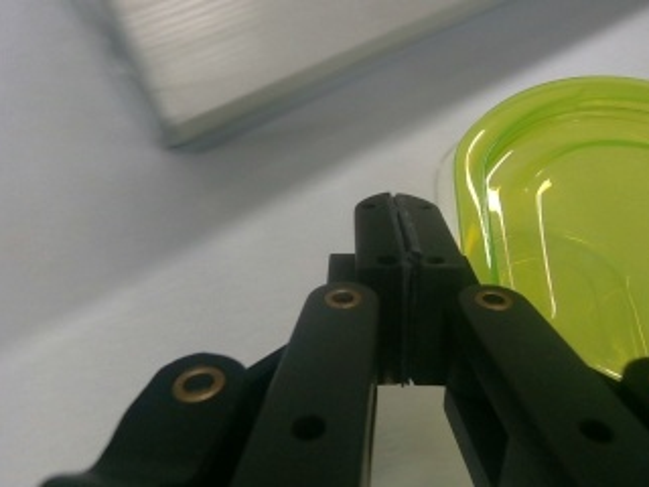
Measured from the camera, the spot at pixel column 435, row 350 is 83 millimeters away.
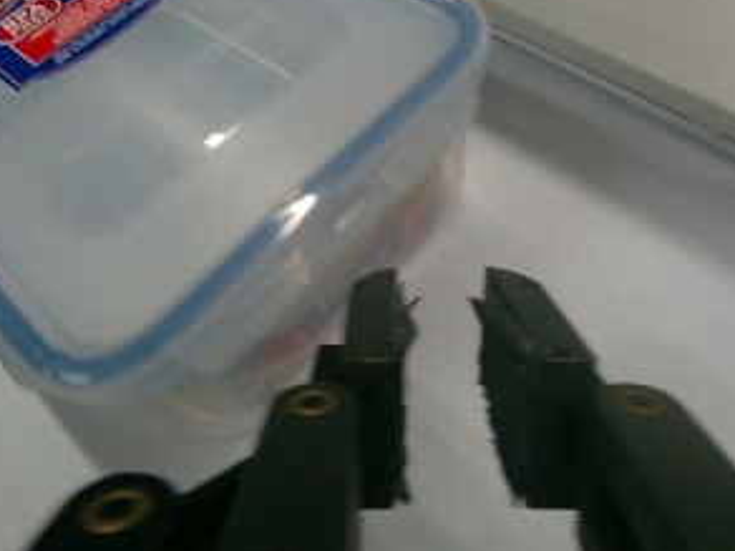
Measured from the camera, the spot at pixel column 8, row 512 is 158 millimeters away.
